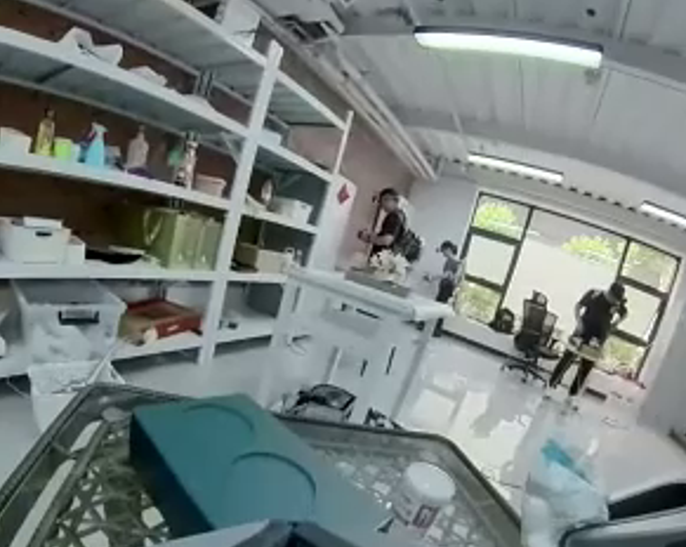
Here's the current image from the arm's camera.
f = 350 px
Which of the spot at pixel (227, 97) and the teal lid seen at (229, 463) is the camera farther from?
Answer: It would be the spot at pixel (227, 97).
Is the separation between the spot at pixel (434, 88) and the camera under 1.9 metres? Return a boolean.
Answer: false
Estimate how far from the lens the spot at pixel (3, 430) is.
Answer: Roughly 88 centimetres from the viewpoint.
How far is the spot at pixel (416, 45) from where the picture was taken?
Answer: It's 305 centimetres away.
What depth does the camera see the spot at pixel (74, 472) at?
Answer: It's about 26 centimetres away.
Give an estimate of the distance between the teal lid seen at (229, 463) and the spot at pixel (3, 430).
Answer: Roughly 137 centimetres.
